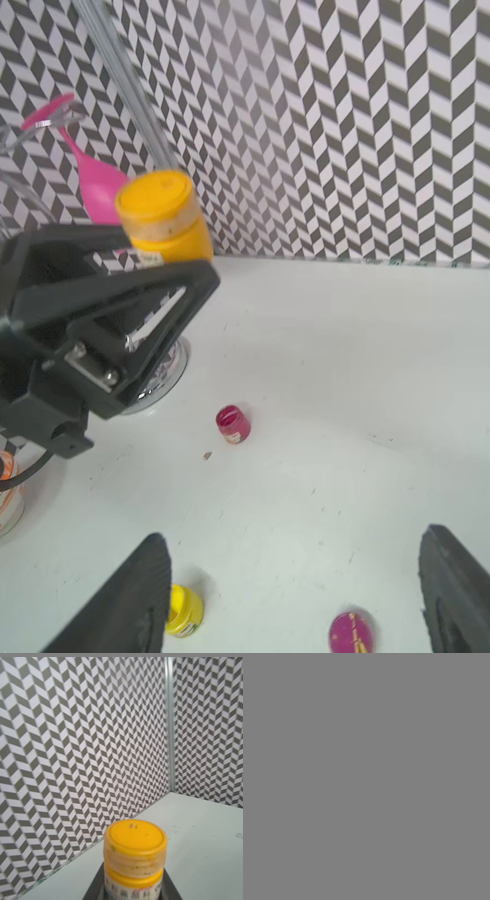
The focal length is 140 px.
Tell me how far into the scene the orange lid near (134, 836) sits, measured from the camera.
72 mm
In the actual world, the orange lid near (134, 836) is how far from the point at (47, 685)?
437 mm
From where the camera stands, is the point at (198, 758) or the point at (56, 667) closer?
The point at (56, 667)
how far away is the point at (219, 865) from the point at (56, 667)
649 mm
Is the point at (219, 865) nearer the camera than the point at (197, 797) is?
Yes
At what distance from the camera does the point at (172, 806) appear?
639 mm
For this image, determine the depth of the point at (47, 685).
370 mm
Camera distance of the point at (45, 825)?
406 mm
